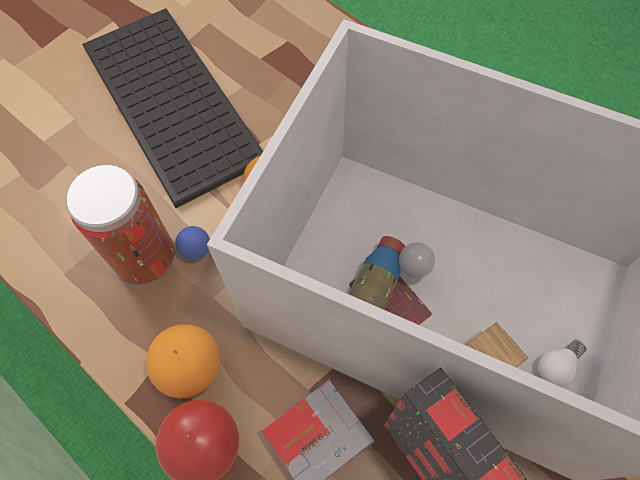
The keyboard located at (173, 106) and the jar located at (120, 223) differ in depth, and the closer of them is the jar.
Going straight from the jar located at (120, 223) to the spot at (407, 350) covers 12 inches.
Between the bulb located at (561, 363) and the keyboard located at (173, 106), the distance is 22 inches.
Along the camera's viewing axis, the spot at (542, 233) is 27 inches out.
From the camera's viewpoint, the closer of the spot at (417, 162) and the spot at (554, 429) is the spot at (554, 429).
